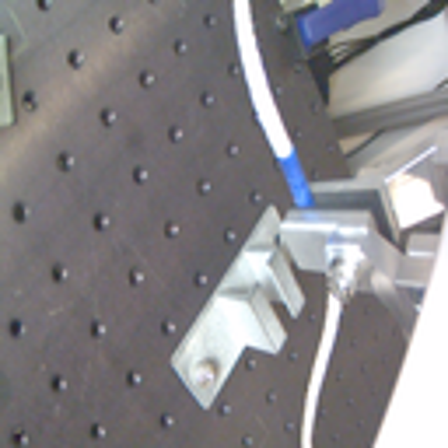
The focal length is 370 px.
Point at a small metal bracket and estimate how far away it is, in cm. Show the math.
Pixel: (239, 316)
Edge pixels: (213, 292), (284, 338)
Apparent size = sqrt((284 - 213)**2 + (338 - 292)**2) = 85 px
Physical size ~ 3.9 cm
Distance = focal length * physical size / apparent size = 370 * 3.9 / 85 = 17.0 cm
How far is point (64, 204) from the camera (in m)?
0.143
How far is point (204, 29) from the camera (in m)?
0.187
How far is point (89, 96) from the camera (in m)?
0.150
